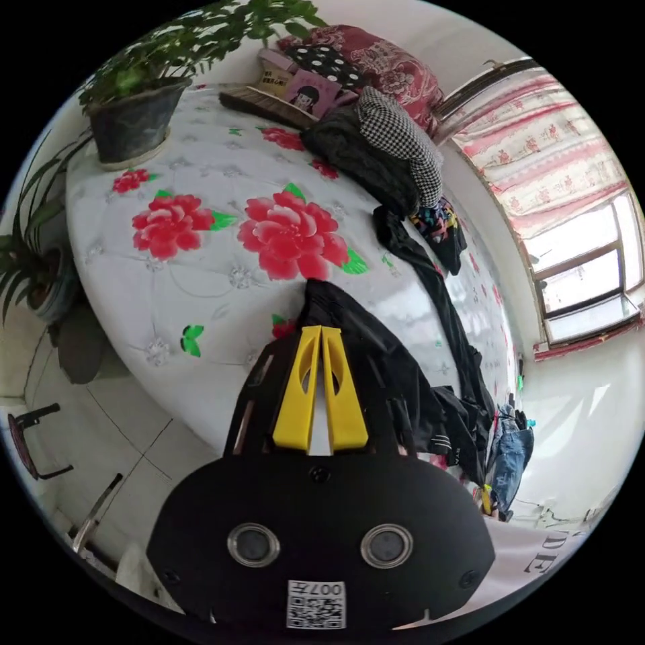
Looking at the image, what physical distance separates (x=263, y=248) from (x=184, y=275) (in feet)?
0.430

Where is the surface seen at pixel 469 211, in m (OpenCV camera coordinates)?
(1.375, -1.093, 1.268)

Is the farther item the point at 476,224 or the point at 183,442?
the point at 476,224

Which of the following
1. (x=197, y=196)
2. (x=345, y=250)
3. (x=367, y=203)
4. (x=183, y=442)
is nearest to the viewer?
(x=183, y=442)

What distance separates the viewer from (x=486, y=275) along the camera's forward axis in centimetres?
118.7

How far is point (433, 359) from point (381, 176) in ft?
1.768

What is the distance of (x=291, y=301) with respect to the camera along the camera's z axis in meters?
0.287

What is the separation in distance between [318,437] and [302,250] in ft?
1.011

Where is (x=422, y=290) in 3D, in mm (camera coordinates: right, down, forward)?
(287, -107, 501)

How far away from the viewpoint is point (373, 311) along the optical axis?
0.374 meters

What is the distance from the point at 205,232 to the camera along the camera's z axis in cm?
23.8

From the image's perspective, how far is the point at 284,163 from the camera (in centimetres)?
35.4

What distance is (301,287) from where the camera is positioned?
11.82 inches

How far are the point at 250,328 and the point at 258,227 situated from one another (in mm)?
178

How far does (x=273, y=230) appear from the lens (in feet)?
0.980

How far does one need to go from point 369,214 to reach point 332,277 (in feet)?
0.889

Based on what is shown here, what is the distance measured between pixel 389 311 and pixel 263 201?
34.1 centimetres

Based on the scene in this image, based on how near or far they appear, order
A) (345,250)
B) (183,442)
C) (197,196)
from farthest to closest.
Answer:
(345,250) > (197,196) > (183,442)

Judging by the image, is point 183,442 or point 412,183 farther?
point 412,183

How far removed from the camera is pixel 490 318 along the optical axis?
947 millimetres

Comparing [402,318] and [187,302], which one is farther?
[402,318]

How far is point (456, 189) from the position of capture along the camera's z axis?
119.3 centimetres

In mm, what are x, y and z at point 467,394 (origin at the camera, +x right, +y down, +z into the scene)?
(483, 225, 505)
